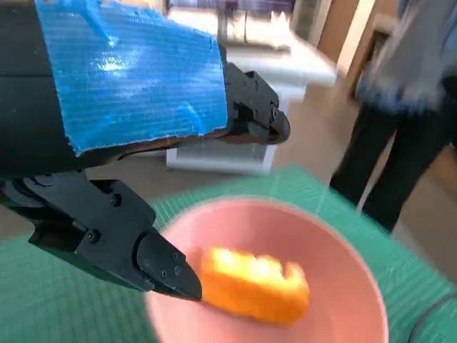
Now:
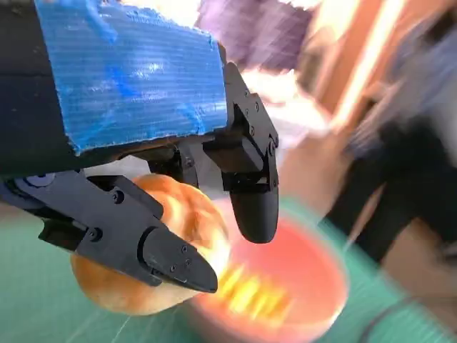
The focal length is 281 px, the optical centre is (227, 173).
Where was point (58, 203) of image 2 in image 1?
on the gripper
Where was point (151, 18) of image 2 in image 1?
on the gripper
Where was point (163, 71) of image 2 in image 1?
moved
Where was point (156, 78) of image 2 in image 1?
moved
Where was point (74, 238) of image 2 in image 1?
on the gripper
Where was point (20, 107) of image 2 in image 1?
on the gripper
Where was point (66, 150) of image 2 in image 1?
on the gripper
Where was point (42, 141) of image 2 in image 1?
on the gripper
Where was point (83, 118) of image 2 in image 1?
on the gripper
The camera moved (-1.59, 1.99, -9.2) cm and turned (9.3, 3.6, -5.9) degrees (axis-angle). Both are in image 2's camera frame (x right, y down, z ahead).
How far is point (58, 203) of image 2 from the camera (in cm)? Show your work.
Match in image 1: it moves with the camera, so can't triangulate
Depth ≈ 6.7 cm
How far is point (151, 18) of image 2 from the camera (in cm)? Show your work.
Match in image 1: it moves with the camera, so can't triangulate
Depth ≈ 6.4 cm
